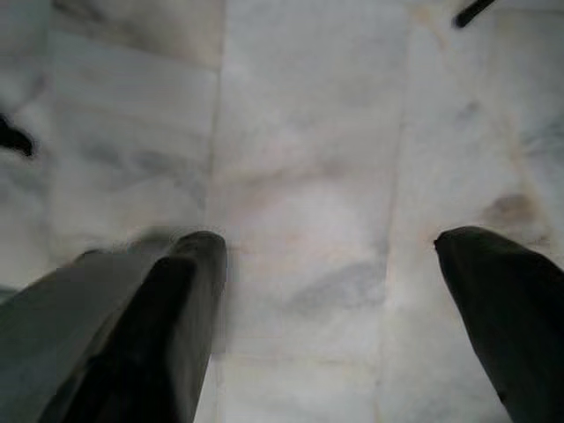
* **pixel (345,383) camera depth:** 62.3cm
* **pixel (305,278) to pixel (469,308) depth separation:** 53.2cm
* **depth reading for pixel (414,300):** 61.2cm
